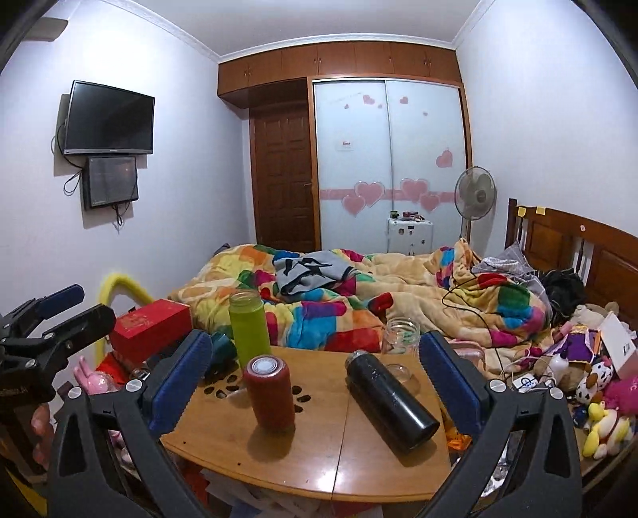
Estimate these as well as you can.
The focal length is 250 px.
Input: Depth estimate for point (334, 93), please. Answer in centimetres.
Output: 198.2 centimetres
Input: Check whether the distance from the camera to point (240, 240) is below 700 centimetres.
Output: Yes
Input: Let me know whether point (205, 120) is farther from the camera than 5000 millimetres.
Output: No
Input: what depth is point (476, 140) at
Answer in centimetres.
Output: 173.0 centimetres
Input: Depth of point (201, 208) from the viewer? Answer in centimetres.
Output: 213.1 centimetres
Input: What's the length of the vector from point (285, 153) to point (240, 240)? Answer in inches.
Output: 47.8 inches
